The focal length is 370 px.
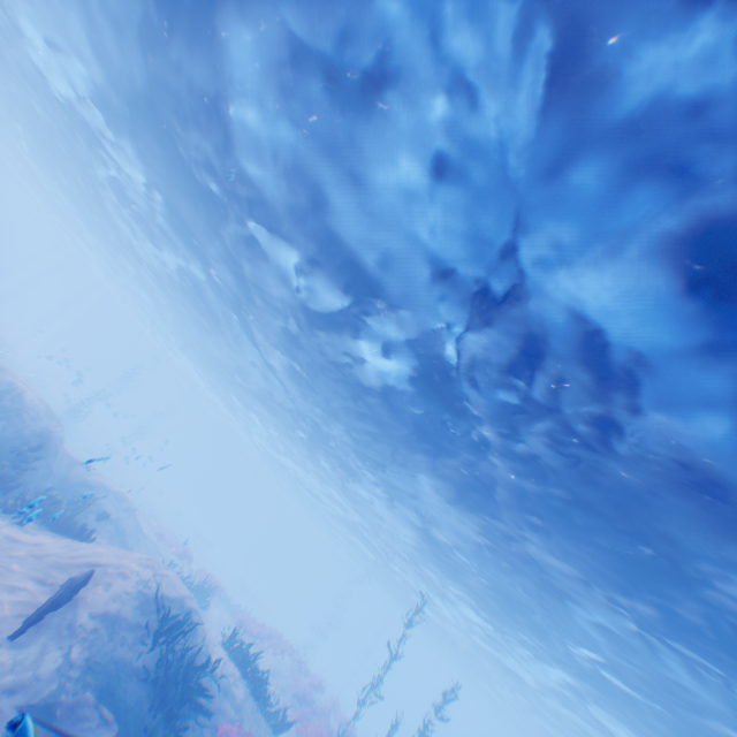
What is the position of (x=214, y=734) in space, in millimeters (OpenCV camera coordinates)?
(-4107, 9767, 9844)

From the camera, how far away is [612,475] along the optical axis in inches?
369

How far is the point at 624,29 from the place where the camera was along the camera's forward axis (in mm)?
4625

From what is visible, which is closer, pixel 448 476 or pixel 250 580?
pixel 448 476

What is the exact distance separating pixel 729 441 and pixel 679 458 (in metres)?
1.08

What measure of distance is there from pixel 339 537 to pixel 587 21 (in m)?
55.9

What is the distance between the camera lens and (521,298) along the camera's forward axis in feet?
26.4

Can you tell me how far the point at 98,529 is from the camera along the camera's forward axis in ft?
50.9

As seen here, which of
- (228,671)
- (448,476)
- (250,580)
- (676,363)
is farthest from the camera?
(250,580)

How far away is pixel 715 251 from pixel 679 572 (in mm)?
9086

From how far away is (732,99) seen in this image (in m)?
4.38

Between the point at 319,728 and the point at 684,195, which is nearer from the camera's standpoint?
the point at 684,195

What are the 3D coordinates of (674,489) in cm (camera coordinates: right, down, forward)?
(693, 275, 835)

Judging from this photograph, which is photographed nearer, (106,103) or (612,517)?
(612,517)

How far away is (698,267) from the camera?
5.59 m

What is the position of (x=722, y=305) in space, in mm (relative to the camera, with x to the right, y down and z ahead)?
(5447, -965, 5668)

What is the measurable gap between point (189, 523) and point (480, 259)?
55.0 metres

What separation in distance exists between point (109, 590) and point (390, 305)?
1075cm

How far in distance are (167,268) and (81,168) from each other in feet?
30.0

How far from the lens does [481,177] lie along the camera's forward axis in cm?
701

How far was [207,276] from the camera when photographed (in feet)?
71.3

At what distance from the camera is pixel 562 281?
7168 mm

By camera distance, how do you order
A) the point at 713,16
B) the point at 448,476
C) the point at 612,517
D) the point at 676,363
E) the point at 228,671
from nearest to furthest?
the point at 713,16 < the point at 676,363 < the point at 612,517 < the point at 228,671 < the point at 448,476
